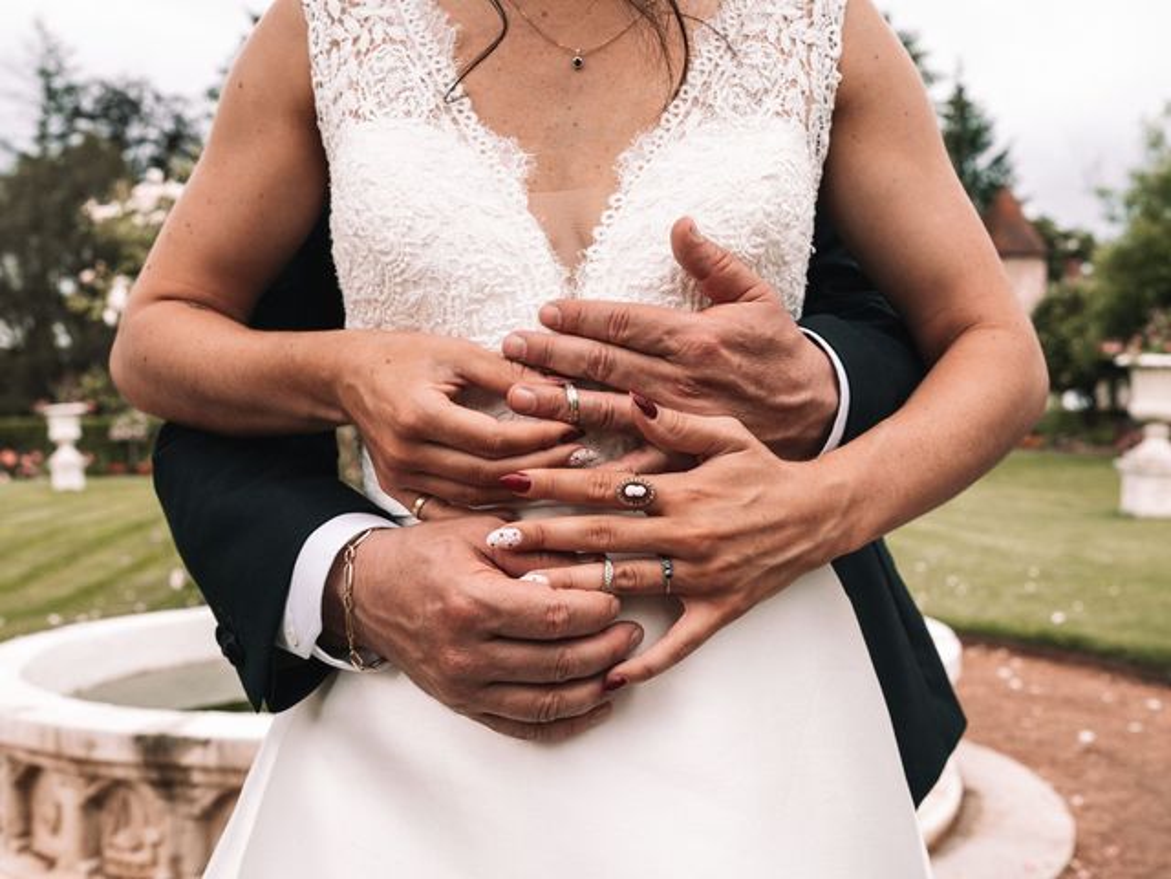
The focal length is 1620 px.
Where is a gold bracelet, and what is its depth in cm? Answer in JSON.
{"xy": [348, 601], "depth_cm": 94.7}
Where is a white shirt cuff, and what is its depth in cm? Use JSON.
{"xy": [315, 585], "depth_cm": 95.5}
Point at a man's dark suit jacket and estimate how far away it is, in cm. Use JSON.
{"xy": [302, 493], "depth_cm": 99.0}
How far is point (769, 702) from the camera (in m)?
0.952
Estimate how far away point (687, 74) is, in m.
1.022
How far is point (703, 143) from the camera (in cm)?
99.8
